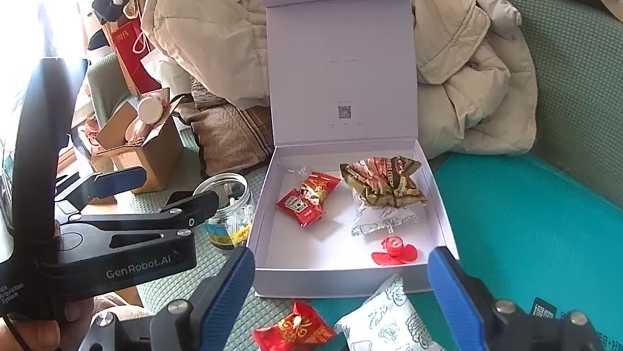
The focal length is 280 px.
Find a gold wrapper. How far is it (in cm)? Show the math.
Location: (382, 178)
Opposite edges: (379, 157), (385, 206)
Apparent size = sqrt((385 - 379)**2 + (206 - 157)**2) = 49 px
Actual size ~ 5.7 cm
Distance = focal length * actual size / apparent size = 280 * 5.7 / 49 = 32.6 cm
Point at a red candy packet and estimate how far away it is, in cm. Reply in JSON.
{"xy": [294, 333], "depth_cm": 23.5}
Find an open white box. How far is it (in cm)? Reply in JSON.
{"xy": [343, 276], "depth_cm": 26.5}
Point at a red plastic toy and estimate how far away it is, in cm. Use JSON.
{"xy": [396, 251], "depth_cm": 30.7}
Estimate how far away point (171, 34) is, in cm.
32.2
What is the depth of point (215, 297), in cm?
7.8
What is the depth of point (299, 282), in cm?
27.1
